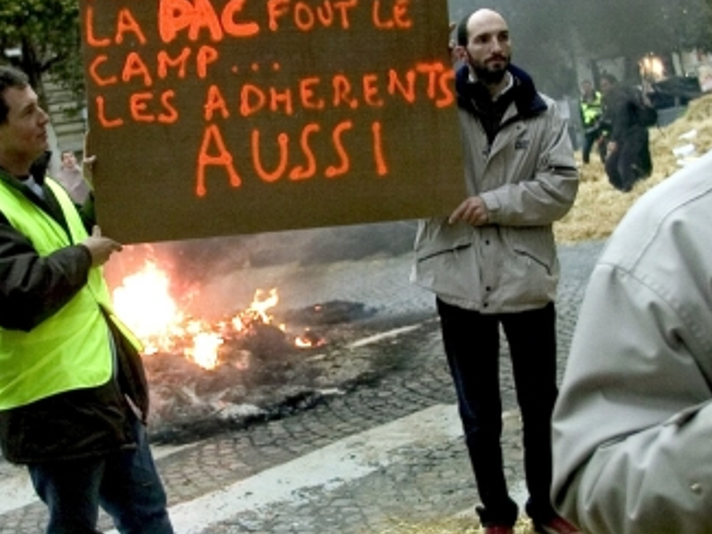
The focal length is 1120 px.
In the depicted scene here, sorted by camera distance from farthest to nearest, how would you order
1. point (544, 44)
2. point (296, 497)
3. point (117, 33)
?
1. point (544, 44)
2. point (296, 497)
3. point (117, 33)

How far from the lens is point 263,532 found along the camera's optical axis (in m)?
4.97

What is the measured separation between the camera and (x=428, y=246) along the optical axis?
4.55 meters

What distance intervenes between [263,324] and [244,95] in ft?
16.7

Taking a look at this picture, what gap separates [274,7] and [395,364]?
4.46 meters

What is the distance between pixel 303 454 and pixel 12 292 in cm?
289

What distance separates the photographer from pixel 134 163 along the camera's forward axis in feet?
12.1

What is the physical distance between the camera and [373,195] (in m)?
3.90

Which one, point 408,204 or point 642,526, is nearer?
point 642,526

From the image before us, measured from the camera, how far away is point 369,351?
8.47m

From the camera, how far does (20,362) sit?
3.62 metres

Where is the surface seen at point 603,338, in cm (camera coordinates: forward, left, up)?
(177, -38, -11)

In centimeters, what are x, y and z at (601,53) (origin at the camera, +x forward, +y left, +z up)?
(3221, -697, 608)

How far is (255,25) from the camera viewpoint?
3804mm

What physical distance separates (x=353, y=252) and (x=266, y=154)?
954 centimetres

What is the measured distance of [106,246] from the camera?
145 inches

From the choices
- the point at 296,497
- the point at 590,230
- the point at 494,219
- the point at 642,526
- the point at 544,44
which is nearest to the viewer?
the point at 642,526

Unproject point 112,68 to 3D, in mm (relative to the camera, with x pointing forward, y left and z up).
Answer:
(3685, 806, 657)

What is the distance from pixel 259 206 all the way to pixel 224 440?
303 cm

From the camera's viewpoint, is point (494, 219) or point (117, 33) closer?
point (117, 33)

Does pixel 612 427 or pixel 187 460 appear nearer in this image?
pixel 612 427

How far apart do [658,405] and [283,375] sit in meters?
6.24

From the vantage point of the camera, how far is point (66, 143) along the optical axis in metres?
29.0
